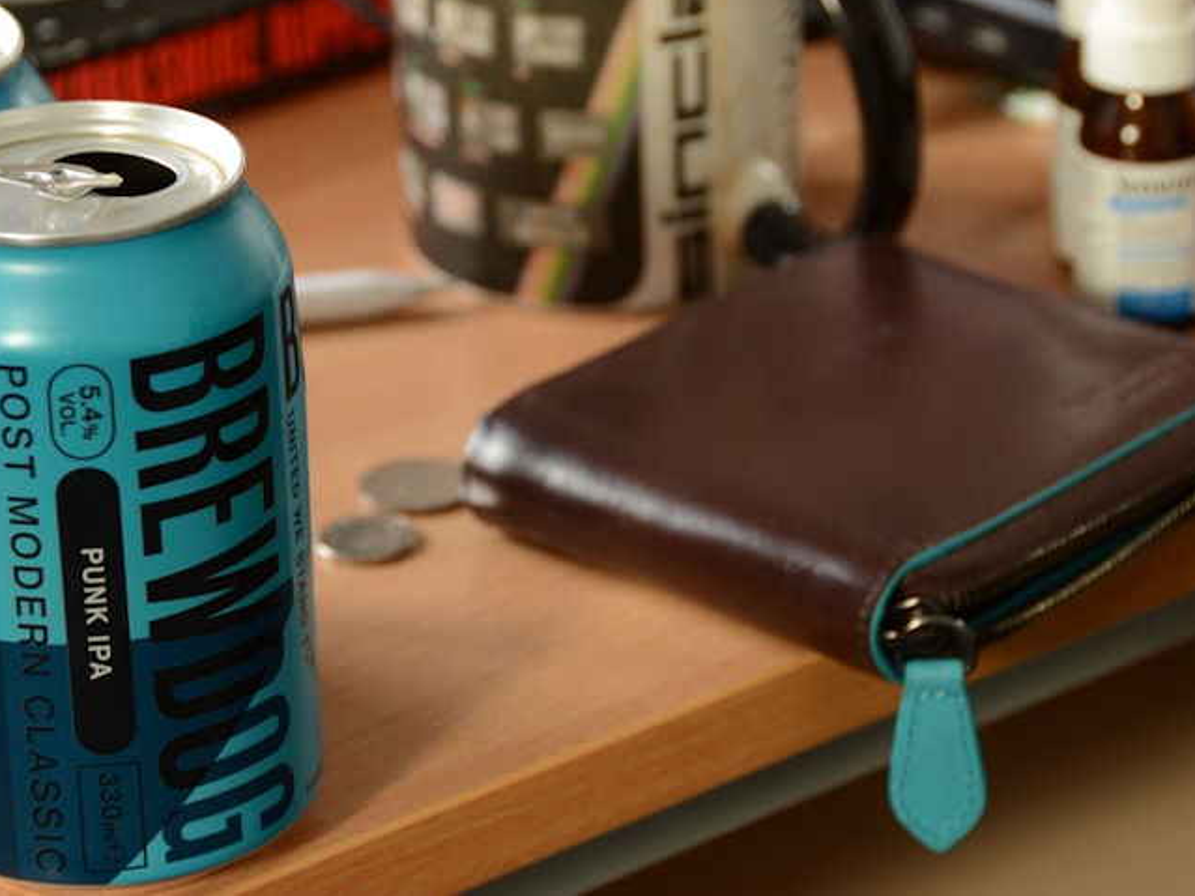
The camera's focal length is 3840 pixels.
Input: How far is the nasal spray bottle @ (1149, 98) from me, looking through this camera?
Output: 28.6 in
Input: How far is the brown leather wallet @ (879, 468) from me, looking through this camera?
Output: 25.9 in
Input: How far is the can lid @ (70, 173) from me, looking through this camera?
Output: 22.6 in
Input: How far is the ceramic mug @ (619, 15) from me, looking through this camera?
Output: 28.8 in
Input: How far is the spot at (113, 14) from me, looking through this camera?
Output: 31.8 in
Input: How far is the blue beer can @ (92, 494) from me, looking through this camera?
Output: 22.3 in
